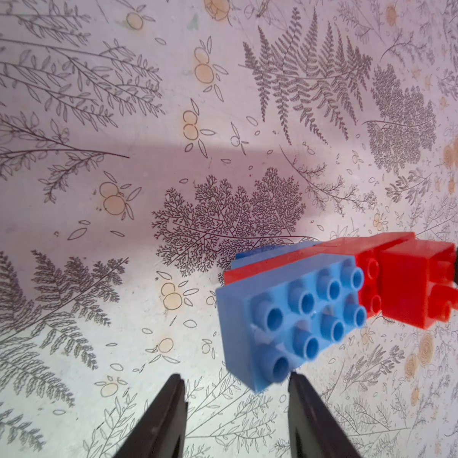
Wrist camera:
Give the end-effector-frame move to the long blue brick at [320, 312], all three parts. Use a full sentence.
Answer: From the current fingertip position, the long blue brick at [320, 312] is reached by moving 2.9cm right, 2.2cm up and 1.0cm forward.
